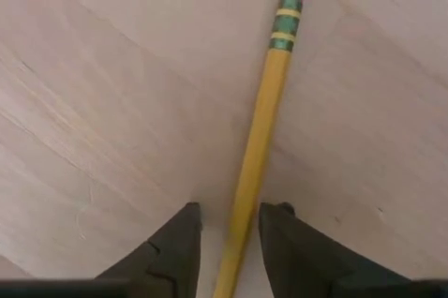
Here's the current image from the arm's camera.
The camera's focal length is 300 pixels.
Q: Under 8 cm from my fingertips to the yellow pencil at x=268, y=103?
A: Yes.
